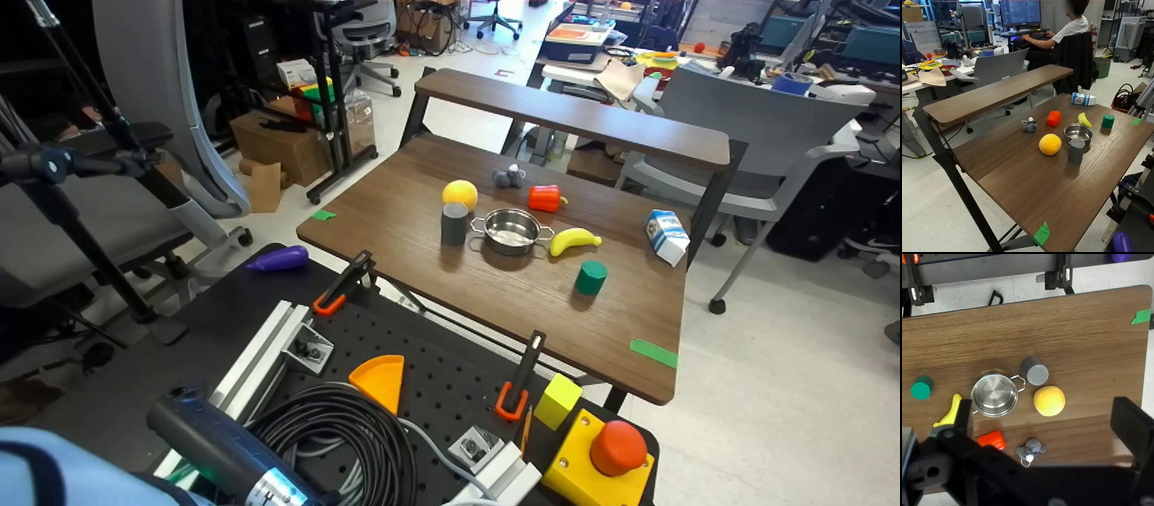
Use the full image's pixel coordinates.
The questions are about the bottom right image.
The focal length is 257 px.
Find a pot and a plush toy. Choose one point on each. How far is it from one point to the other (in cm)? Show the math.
Pot: at (995, 394), depth ≈ 57.9 cm
Plush toy: at (1033, 446), depth ≈ 60.9 cm
Gap across the image ≈ 15.3 cm
Depth gap = 60.9 − 57.9 = 3.0 cm
Straight-line distance = √(gap across the image² + depth gap²) = √(15.3² + 3.0²) = 15.6 cm
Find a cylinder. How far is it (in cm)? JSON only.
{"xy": [1035, 371], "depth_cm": 49.8}
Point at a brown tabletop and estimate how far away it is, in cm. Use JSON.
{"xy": [1088, 348], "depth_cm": 55.7}
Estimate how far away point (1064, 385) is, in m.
0.59
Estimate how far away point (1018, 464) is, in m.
0.09
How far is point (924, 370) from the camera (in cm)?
55.4
